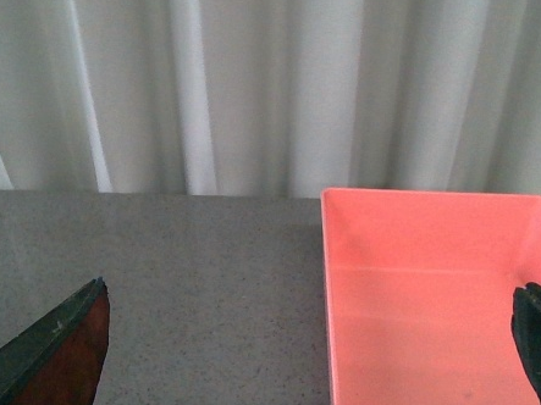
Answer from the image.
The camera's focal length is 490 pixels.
How far away from the viewer does the point at column 535, row 42 sit? Tell me briefly.
Answer: 607 millimetres from the camera.
Tell me the distance from the viewpoint to the point at column 39, row 379. Tell me briefly.
Answer: Approximately 75 millimetres.
Depth-wise, which is further back, the point at column 274, row 386 or the point at column 307, row 73? Answer in a sentence.
Answer: The point at column 307, row 73, it's more distant.
